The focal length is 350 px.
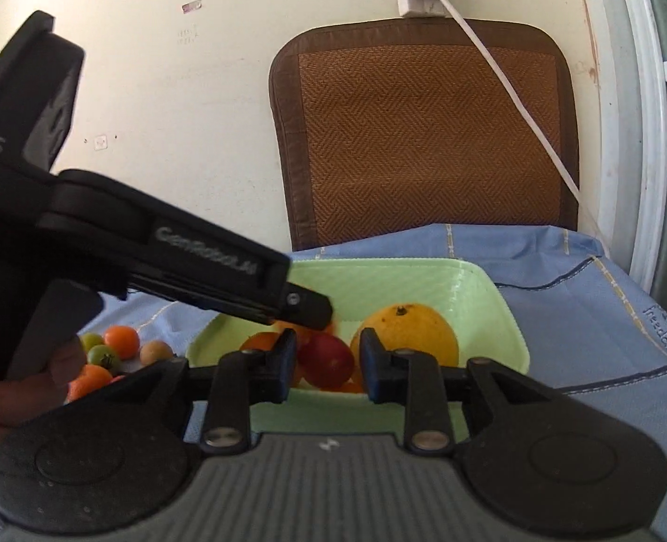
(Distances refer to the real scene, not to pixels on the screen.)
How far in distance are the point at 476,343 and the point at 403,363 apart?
0.131 metres

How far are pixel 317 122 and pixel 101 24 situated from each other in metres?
0.432

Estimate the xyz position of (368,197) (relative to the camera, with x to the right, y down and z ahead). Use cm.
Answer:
(4.1, -8.7, 41.1)

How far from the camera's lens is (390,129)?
0.380 m

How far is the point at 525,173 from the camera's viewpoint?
0.374 metres

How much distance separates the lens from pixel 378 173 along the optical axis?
400 mm

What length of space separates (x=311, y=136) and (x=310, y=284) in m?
0.194

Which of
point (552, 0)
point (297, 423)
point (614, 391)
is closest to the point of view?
point (297, 423)

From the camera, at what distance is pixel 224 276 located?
0.337 ft

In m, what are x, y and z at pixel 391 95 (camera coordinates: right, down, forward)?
(0.067, -0.199, 0.360)

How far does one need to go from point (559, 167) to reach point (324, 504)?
342mm

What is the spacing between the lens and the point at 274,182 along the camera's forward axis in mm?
440

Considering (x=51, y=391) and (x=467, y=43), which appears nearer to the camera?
(x=51, y=391)

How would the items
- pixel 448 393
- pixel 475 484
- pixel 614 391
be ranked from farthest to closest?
pixel 614 391 > pixel 448 393 > pixel 475 484

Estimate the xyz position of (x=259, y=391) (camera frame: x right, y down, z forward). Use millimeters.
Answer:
(-20, 33, 91)

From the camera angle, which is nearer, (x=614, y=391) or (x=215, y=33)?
(x=614, y=391)

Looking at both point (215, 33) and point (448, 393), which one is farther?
point (215, 33)

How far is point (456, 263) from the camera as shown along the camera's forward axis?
26.6cm

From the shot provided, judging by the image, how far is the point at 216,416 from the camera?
2.50 inches

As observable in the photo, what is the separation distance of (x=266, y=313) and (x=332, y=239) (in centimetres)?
32.5

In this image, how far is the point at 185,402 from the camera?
0.079 metres

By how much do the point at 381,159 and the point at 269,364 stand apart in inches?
13.50

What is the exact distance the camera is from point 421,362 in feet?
0.300
